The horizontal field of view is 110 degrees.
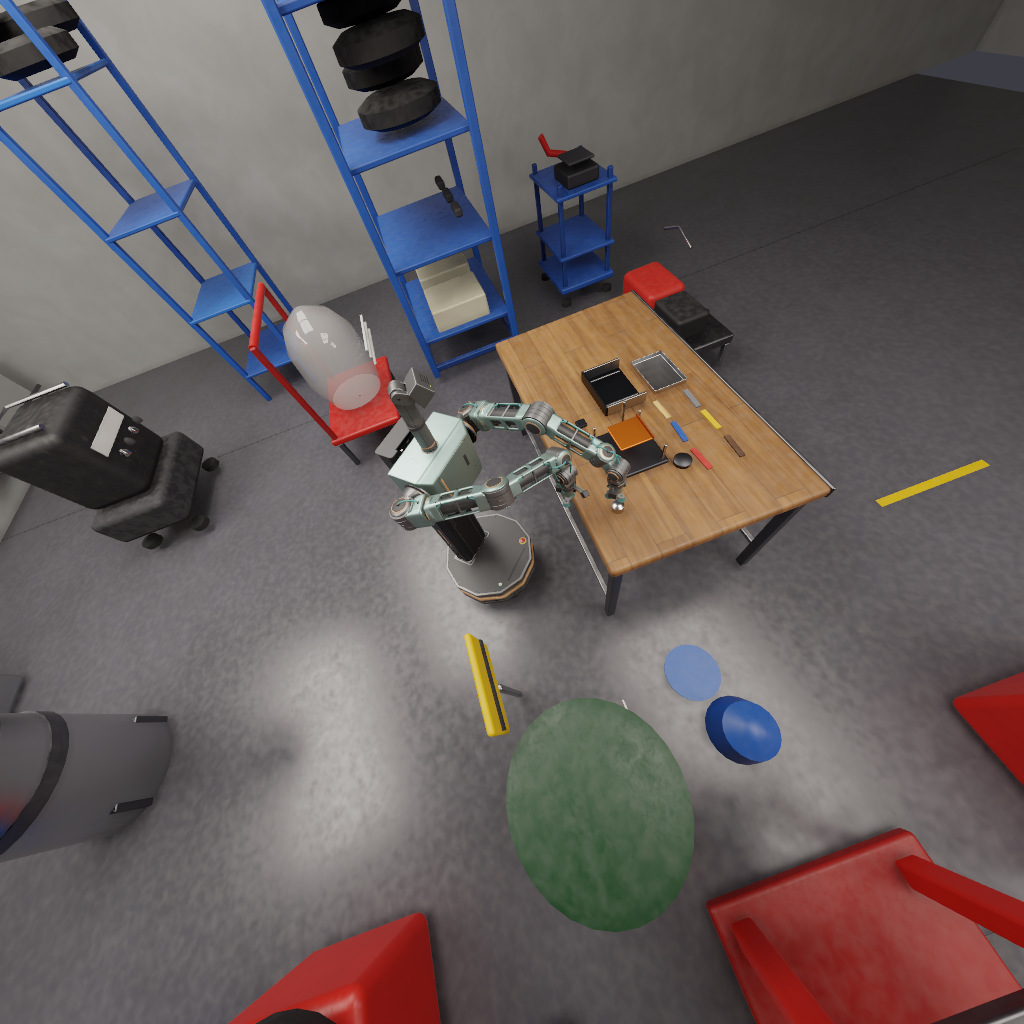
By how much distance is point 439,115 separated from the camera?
95.23 inches

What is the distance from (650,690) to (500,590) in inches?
38.60

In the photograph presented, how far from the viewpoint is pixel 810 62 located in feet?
14.47

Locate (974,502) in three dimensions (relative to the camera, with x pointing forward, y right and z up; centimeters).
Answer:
(210.5, 271.1, 5.6)

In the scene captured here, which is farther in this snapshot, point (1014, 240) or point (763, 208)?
point (763, 208)

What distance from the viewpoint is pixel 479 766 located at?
76.08 inches

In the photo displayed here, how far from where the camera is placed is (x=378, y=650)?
2.35 meters

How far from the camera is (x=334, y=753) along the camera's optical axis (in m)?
2.10

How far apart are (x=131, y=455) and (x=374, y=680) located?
2.54 meters

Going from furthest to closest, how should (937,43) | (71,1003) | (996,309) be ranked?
(937,43)
(996,309)
(71,1003)

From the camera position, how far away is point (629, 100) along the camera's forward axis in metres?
4.18

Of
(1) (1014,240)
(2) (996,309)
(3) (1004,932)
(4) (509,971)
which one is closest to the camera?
(3) (1004,932)

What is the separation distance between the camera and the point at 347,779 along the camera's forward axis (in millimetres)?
2022

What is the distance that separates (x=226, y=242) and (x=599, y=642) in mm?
5735

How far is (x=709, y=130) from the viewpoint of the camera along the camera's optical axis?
464.8cm

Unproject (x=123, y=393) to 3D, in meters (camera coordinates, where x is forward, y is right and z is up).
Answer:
(4.695, -5.079, 1.549)

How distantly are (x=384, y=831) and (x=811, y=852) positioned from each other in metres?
1.99

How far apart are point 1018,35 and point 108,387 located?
12564 millimetres

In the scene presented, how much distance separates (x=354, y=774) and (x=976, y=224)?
660.0 cm

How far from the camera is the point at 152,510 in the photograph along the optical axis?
9.092 feet

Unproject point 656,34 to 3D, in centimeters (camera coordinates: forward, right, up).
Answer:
(382.7, 154.0, 508.8)

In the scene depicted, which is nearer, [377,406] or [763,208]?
[377,406]

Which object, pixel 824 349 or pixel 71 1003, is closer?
pixel 71 1003
